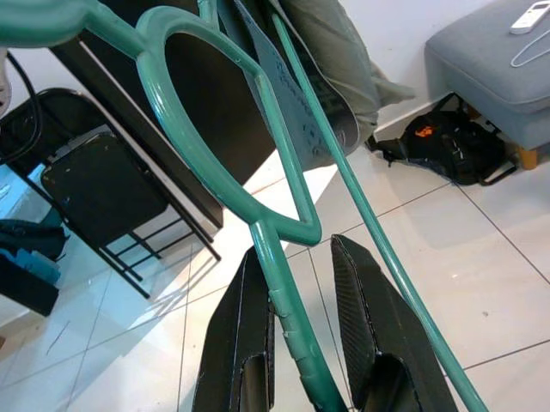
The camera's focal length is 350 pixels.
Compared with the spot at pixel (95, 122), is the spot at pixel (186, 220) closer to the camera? No
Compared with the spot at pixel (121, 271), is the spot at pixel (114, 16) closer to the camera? Yes
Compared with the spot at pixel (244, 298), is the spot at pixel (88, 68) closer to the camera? No
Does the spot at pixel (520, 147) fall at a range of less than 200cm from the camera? Yes
